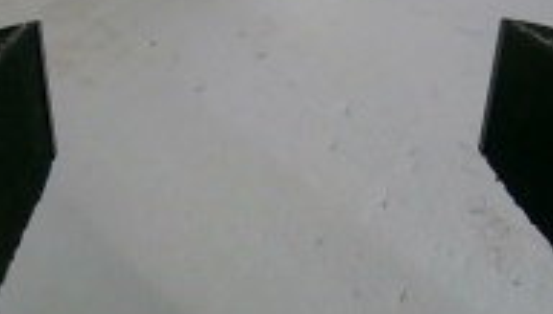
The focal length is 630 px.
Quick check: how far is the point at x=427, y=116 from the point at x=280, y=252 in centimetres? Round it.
9 cm

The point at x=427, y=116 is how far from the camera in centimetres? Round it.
24 cm

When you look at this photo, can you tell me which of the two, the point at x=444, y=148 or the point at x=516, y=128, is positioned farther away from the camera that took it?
the point at x=444, y=148

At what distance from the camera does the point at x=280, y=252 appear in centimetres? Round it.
20 cm

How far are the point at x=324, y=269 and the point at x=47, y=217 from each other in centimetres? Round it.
9 cm

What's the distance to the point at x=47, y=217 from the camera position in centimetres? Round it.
19 cm

